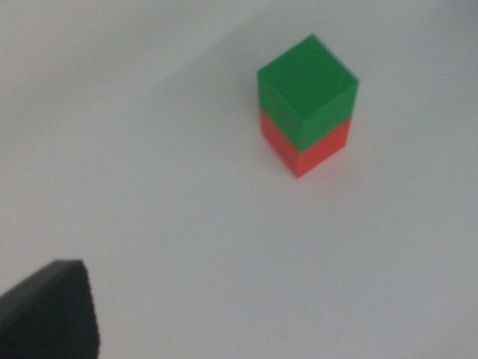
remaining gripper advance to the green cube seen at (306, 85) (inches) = 12.1
